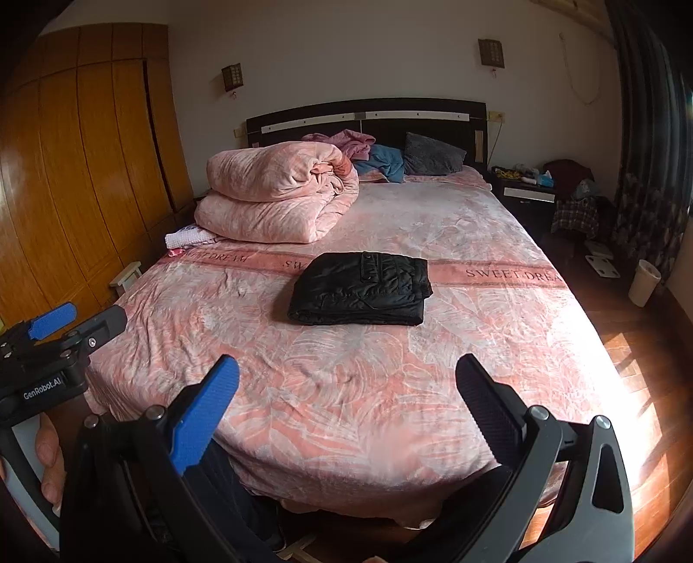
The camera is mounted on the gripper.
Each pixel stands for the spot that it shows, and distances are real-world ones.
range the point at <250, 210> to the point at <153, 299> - 53.1 cm
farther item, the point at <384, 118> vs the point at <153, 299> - the point at <384, 118>
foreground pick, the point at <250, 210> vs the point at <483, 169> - the point at <250, 210>
